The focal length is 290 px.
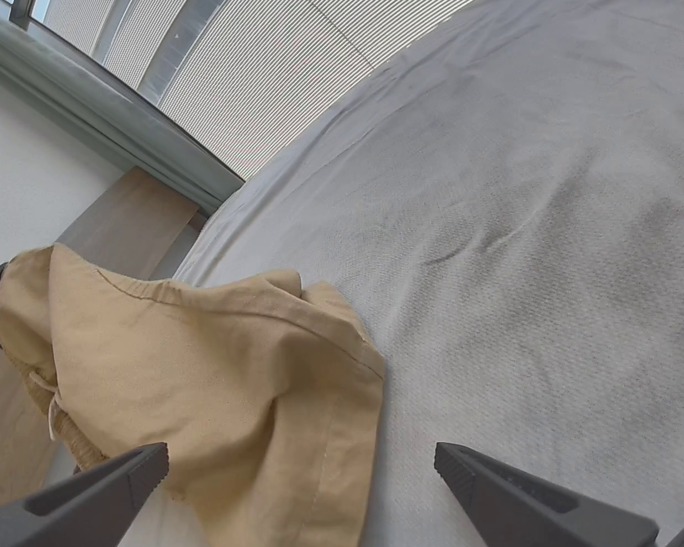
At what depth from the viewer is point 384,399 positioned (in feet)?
0.423

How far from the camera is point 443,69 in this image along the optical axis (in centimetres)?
36.4

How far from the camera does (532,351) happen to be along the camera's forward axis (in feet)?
0.318

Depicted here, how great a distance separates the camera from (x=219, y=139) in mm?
1208

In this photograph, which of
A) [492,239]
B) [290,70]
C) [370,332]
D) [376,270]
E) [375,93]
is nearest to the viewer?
[492,239]

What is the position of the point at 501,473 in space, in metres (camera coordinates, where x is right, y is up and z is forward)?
(0.045, -0.052, 0.062)

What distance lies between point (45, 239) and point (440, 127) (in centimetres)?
131.3

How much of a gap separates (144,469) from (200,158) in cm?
136.7

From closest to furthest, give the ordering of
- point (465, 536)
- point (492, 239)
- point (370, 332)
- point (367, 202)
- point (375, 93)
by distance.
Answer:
point (465, 536) → point (492, 239) → point (370, 332) → point (367, 202) → point (375, 93)

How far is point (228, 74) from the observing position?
100.6cm

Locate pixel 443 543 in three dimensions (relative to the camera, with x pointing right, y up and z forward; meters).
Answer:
(0.039, -0.090, 0.072)

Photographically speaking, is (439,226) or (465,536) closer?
(465,536)

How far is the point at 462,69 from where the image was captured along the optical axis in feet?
1.040

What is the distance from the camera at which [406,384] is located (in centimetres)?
12.6

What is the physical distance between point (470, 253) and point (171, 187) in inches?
58.65

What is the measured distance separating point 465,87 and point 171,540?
1.705 feet

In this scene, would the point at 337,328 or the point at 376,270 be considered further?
the point at 376,270

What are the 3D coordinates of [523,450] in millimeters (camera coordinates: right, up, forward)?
(63, -56, 78)

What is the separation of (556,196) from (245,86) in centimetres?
127.7

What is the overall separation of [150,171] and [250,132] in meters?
0.518

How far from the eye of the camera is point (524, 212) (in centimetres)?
13.6

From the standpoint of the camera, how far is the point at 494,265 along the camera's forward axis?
133 mm
